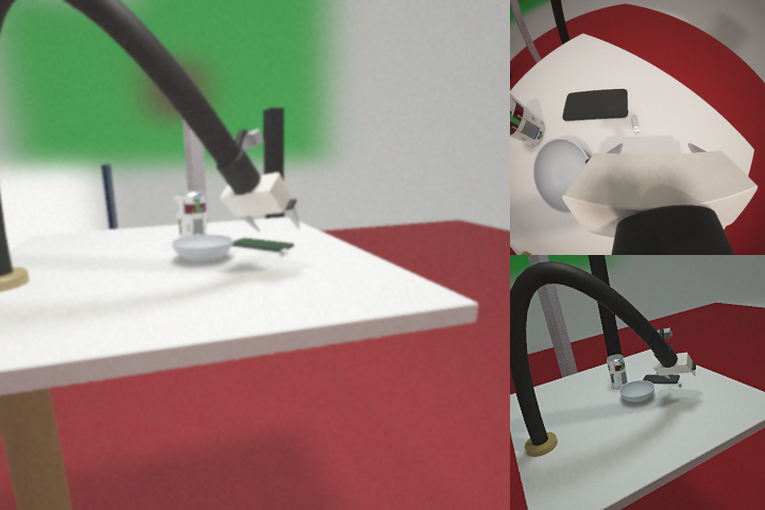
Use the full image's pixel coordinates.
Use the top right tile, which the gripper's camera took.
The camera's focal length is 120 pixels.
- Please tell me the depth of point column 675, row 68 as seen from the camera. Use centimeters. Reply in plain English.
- The distance between the lens and point column 675, row 68 is 162.8 centimeters.
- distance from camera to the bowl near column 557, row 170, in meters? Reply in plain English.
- The bowl near column 557, row 170 has a depth from the camera of 0.183 meters.
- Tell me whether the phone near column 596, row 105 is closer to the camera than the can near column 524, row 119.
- No
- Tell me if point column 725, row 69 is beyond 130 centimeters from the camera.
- Yes
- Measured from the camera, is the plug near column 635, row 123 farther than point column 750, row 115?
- No
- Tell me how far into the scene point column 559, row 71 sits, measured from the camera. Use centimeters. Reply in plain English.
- Point column 559, row 71 has a depth from the camera of 27.2 centimeters.
